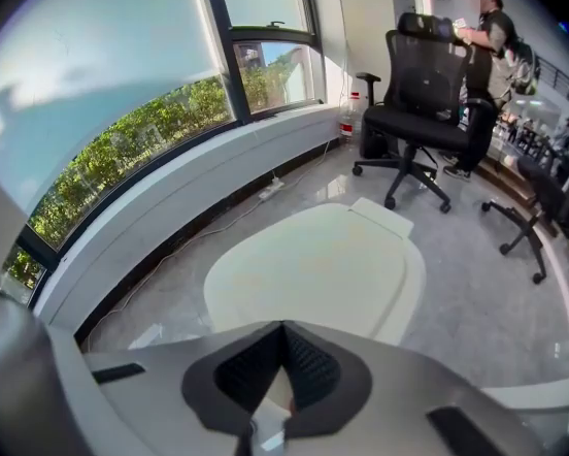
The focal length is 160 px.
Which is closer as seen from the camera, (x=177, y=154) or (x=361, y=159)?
(x=177, y=154)

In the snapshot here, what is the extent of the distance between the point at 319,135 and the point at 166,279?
1432 millimetres

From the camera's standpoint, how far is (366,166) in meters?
1.066

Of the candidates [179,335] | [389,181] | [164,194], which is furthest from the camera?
[389,181]

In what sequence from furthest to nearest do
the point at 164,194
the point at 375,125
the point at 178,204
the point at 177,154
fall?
the point at 177,154, the point at 178,204, the point at 164,194, the point at 375,125

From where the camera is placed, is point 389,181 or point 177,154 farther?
point 389,181

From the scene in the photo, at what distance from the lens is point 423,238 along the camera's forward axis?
1.940 feet

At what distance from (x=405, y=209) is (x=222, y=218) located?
3.471 ft

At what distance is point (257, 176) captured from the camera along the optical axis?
982 millimetres

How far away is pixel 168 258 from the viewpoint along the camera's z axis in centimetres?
77.5

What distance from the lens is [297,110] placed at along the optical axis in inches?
43.42

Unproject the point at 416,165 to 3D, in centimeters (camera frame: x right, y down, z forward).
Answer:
(78.1, -38.9, 73.4)

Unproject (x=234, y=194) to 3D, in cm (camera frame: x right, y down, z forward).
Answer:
(-30.8, -21.0, 93.3)

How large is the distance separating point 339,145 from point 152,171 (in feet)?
4.978

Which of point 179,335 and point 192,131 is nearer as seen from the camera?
point 179,335

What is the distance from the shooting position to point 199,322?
20.31 inches

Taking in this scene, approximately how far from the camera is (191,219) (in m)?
0.804

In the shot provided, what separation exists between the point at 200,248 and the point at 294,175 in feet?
2.565

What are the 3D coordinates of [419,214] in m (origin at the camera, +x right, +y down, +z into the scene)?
(0.729, -0.091, 0.691)

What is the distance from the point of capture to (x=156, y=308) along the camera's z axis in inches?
22.62

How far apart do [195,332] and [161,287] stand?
352 millimetres

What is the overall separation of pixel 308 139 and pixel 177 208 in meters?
1.005

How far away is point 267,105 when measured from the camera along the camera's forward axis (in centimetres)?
113.3
